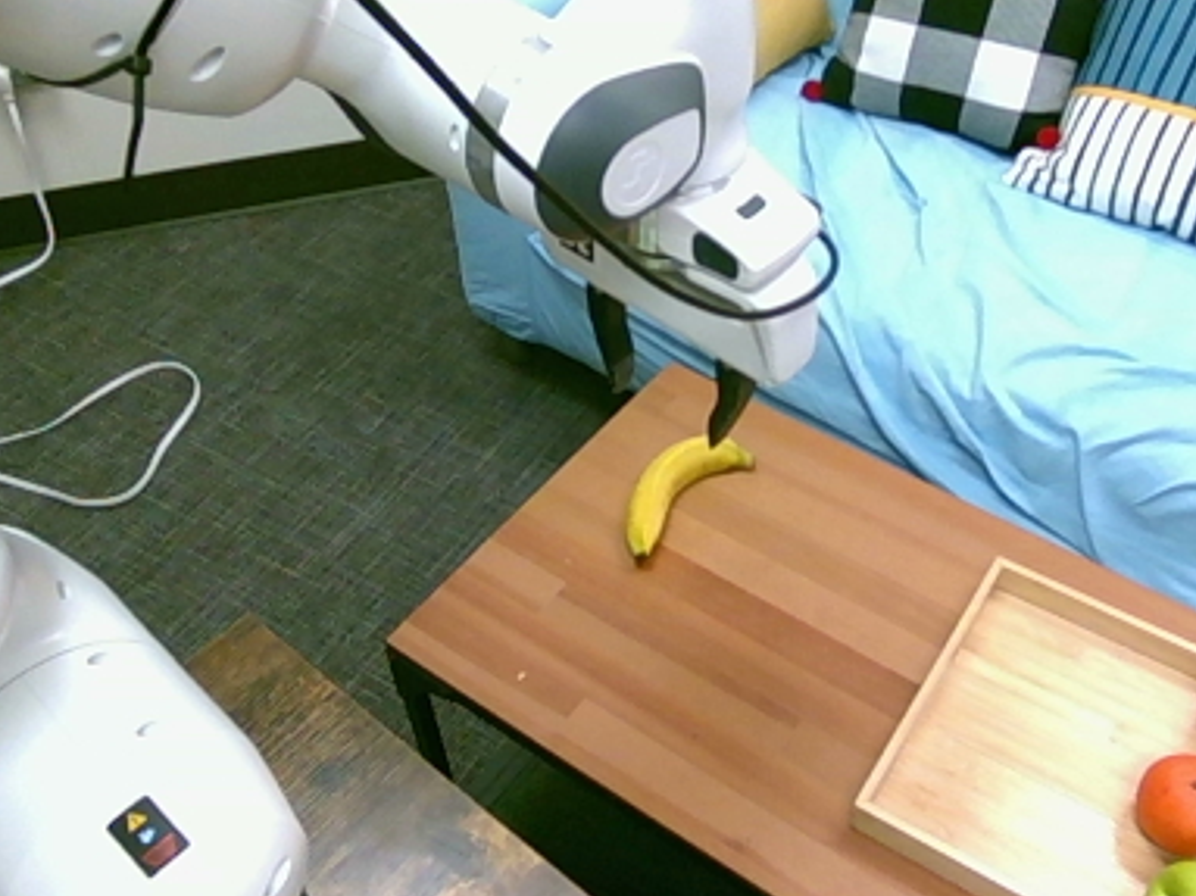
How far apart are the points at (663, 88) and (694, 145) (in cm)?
3.8
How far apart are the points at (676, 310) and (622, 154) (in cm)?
20.4
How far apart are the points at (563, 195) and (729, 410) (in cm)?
26.6
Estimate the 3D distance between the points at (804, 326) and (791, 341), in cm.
1.3
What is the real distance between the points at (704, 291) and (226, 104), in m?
0.39
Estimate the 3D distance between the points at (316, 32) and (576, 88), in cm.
20.1
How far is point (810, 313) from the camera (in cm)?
75.1
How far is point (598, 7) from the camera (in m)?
0.62
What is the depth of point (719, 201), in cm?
71.5
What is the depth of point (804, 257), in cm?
73.9
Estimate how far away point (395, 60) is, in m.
0.63
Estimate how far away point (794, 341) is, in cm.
75.1
